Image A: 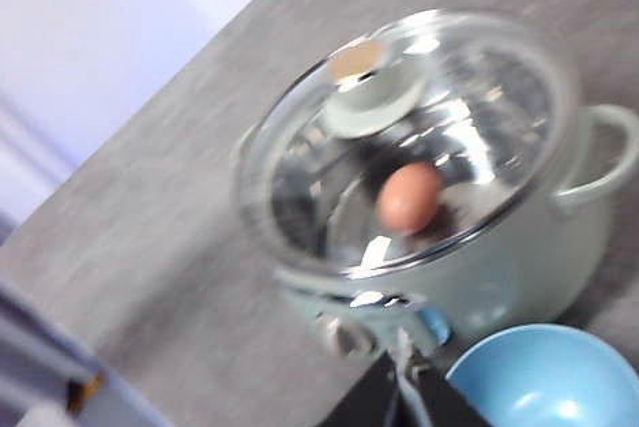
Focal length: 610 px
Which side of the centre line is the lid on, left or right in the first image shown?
Right
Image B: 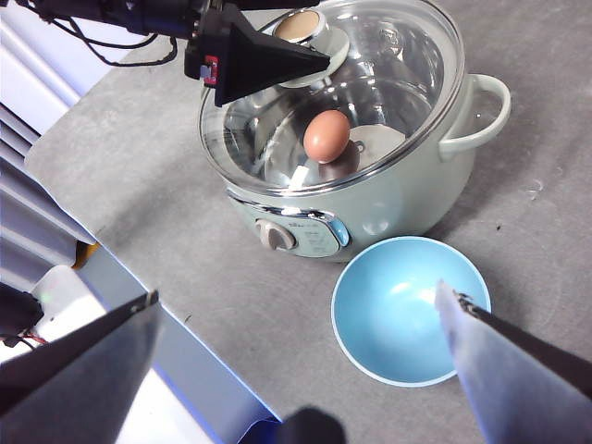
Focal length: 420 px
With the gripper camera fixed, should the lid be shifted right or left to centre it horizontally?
Left
